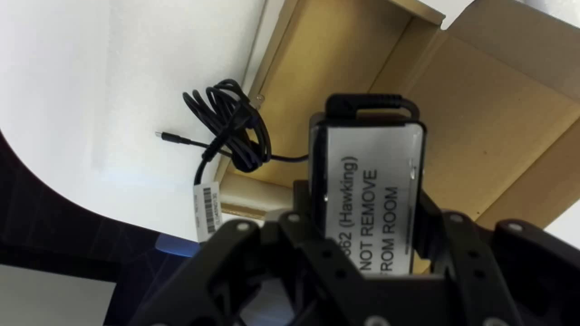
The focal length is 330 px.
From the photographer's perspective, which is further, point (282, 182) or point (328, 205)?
point (282, 182)

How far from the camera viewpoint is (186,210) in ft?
1.349

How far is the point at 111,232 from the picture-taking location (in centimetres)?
140.3

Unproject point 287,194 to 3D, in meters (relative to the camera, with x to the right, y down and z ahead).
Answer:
(-0.006, 0.035, 0.397)

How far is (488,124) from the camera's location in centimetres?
26.2

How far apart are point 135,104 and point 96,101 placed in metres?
0.034

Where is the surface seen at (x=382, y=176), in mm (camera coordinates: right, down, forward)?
(39, 5, 144)

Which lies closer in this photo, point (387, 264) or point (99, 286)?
point (387, 264)

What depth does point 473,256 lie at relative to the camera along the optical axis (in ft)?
0.316

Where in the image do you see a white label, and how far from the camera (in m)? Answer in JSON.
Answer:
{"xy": [376, 154], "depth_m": 0.142}

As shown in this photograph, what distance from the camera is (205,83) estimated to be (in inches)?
12.53

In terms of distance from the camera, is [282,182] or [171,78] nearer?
[171,78]

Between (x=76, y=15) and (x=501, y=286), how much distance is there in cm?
32.9

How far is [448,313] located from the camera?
0.084 metres

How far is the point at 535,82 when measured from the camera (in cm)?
24.4

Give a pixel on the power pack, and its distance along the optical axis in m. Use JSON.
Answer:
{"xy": [368, 189], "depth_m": 0.145}

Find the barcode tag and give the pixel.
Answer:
[208,210]

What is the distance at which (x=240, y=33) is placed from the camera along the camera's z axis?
0.977ft

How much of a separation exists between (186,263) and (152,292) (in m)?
1.792

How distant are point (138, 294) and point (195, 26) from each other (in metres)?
1.690
